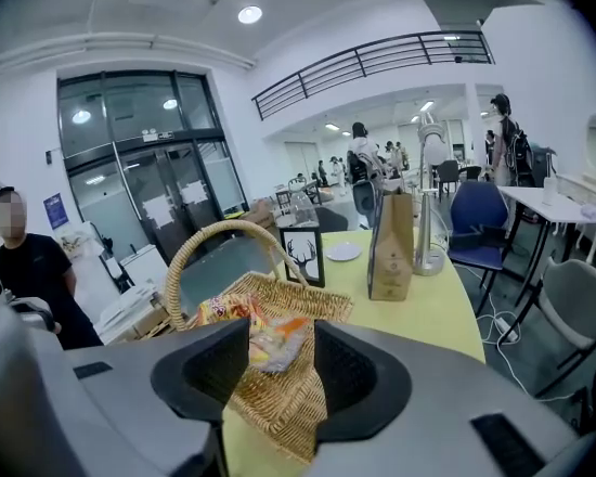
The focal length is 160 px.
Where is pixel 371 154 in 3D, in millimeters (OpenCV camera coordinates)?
(936, -1054, 1879)

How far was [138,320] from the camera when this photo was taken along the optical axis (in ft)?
3.668

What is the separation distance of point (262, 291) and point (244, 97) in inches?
213.15

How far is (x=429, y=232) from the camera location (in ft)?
1.456

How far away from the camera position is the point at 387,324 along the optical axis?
13.58 inches

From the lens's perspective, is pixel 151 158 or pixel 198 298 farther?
pixel 151 158

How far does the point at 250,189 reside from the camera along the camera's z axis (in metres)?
4.029

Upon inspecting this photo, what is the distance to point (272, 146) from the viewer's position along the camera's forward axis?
15.305 feet

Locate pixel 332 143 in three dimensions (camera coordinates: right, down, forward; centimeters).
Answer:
(150.2, -402.1, 641.4)

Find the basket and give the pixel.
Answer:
(312, 306)

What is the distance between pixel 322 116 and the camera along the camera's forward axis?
367.1 cm

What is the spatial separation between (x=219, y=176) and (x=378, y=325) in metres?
4.240

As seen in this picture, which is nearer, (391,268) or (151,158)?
(391,268)

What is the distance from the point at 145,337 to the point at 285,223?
305.7 centimetres

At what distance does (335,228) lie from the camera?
3.998 feet

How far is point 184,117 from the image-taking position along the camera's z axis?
2.689 metres

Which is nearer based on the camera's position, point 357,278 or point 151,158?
point 357,278

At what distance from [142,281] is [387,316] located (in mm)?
2944
